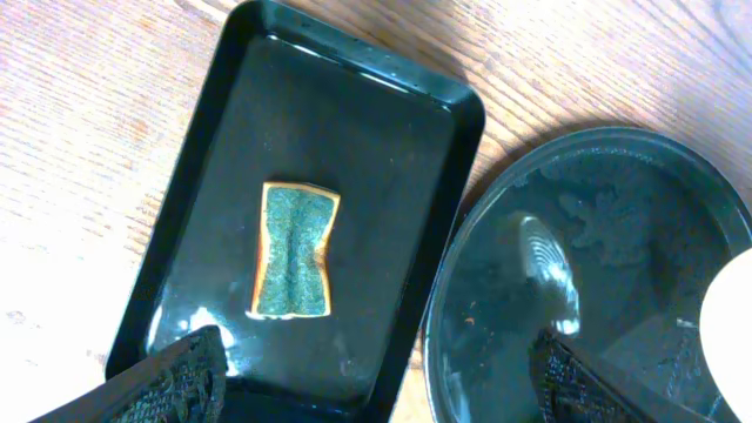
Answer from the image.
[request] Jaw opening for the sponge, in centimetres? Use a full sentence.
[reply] Measured across, the sponge comes to 4.6 cm.
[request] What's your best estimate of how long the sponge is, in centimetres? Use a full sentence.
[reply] The overall length of the sponge works out to 9.4 cm.
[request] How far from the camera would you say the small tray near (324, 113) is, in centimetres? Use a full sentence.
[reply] The z-distance from the camera to the small tray near (324, 113) is 28.9 cm.
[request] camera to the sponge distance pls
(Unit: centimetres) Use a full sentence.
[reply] The sponge lies at roughly 26.4 cm from the camera.
